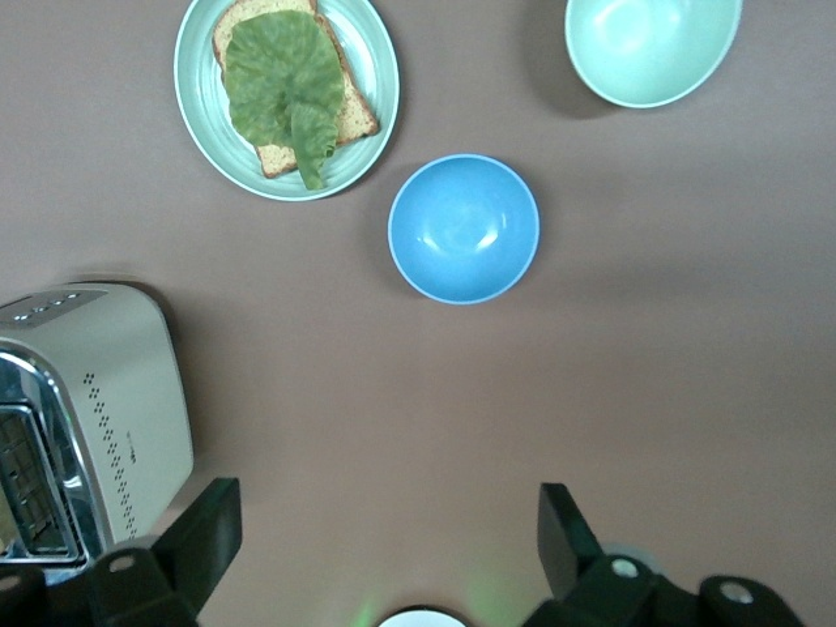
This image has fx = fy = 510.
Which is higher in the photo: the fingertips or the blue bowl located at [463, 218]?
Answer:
The blue bowl located at [463, 218].
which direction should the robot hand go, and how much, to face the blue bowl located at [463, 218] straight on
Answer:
Right by 49 mm / up by 130 mm.
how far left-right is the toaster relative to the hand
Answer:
Left by 257 mm.
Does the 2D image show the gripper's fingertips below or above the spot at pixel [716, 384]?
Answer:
Below.
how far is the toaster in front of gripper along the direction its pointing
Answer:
242 mm.
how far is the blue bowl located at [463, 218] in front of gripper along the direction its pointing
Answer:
338 mm.
